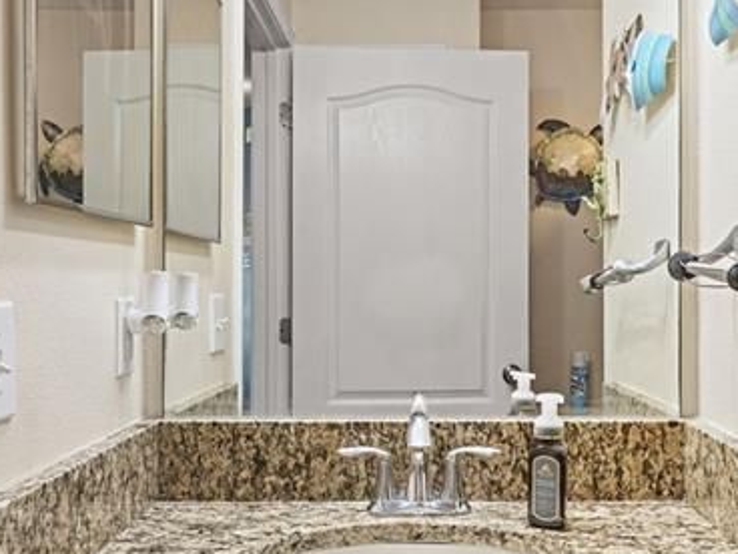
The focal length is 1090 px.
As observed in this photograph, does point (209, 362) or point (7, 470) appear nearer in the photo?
point (7, 470)

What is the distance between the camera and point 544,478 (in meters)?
1.45

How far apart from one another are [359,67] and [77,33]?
1.65ft

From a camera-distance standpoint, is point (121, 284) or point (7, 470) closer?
point (7, 470)

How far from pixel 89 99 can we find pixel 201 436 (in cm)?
55

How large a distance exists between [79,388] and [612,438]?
770 mm

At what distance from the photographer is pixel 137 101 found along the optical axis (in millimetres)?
1556

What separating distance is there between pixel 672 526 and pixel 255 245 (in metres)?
0.75

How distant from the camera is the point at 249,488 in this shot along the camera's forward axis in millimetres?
1641

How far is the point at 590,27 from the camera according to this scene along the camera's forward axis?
167 cm

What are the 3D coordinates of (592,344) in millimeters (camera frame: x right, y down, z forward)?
(348, 104, 1669)

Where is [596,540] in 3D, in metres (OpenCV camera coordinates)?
(0.30, 0.34, 1.39)

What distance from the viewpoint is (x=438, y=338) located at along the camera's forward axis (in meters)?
1.69

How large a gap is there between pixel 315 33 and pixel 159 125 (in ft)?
0.91

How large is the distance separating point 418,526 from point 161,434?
431 millimetres

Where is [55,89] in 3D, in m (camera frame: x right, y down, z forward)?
(-0.35, -0.21, 1.24)

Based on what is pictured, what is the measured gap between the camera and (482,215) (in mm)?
1682

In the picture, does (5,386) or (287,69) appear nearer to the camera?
(5,386)

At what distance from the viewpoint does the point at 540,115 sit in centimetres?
166

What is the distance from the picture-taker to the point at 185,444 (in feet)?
5.42

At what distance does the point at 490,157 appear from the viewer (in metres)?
1.68
